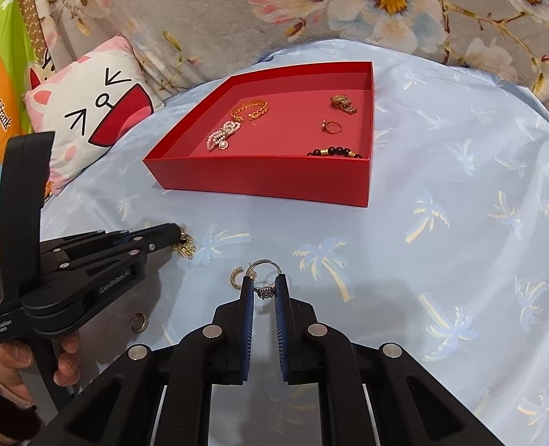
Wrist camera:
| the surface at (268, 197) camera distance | 8.8 inches |
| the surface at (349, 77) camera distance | 12.0 inches |
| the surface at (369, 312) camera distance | 5.3 inches |
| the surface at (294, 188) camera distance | 7.9 inches |
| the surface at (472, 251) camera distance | 5.3 inches |
